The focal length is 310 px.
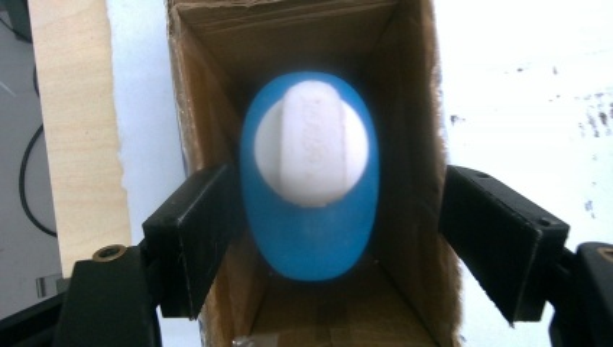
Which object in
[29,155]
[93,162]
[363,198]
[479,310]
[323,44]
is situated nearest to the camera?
[363,198]

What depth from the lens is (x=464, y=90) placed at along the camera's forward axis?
0.281m

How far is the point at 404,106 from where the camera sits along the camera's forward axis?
0.468 ft

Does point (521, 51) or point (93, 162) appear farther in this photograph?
point (93, 162)

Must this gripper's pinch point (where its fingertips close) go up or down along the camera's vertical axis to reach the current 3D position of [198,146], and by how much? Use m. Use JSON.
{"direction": "up", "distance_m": 0.018}

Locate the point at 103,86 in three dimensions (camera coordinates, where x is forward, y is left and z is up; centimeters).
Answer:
(30.3, 19.8, 8.5)

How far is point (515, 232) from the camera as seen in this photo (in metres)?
0.070

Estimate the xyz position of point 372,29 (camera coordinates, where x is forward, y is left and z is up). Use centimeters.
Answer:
(15.2, -3.2, 7.0)

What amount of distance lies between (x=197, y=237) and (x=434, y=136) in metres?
0.091

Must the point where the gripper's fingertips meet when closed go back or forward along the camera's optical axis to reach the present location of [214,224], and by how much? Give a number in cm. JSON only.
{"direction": "back", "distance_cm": 2.5}

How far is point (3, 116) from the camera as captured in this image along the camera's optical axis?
39.43 inches

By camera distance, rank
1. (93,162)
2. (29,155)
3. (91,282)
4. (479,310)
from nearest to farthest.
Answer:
(91,282)
(479,310)
(93,162)
(29,155)

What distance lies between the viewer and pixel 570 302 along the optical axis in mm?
62

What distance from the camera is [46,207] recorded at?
987mm

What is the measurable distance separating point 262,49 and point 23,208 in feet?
4.004

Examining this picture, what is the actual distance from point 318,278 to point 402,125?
79 millimetres

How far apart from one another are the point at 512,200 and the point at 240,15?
11.6 centimetres

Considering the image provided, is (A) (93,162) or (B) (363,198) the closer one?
(B) (363,198)

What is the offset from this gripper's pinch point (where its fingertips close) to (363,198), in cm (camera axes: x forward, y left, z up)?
(0.1, -1.1, -0.2)

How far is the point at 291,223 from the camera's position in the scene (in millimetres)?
110

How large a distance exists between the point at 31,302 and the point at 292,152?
1326mm

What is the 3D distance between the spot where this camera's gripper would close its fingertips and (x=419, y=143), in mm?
46

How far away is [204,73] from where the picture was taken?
0.145 meters

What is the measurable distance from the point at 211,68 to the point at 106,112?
20.6 centimetres

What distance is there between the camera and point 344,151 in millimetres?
84

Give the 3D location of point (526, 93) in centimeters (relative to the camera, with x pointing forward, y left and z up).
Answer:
(28.1, -19.9, 7.3)

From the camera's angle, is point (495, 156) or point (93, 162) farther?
point (93, 162)
